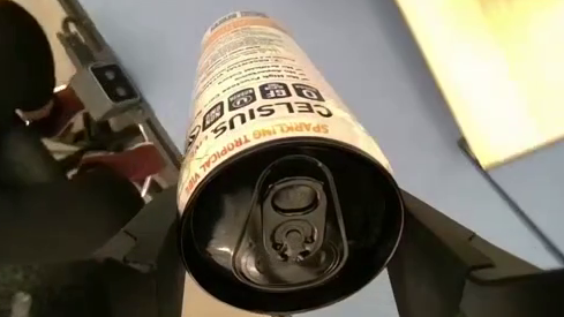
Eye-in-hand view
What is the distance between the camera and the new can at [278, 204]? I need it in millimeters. 90
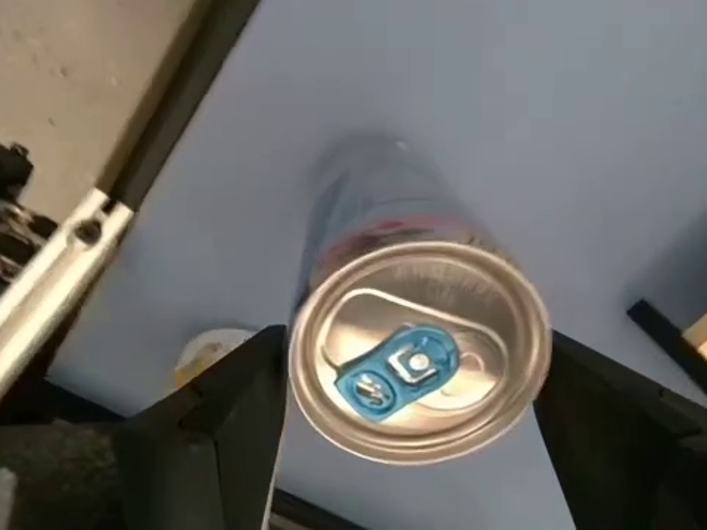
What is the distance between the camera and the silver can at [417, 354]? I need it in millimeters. 88
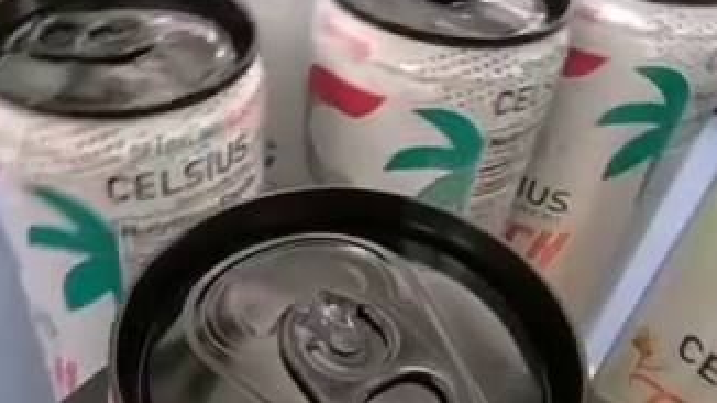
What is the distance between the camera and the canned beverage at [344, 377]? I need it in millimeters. 85
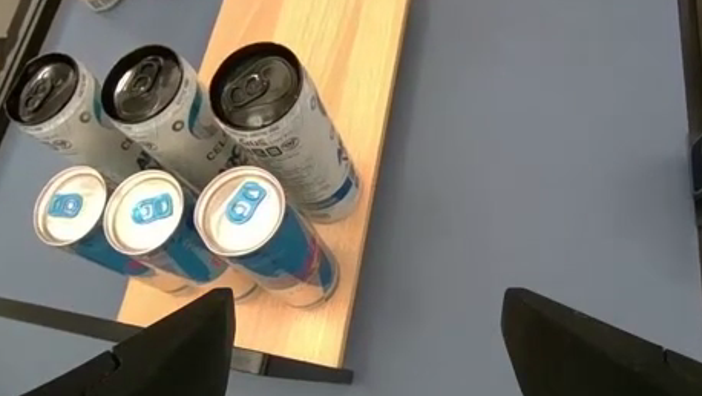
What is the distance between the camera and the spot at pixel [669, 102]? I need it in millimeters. 411
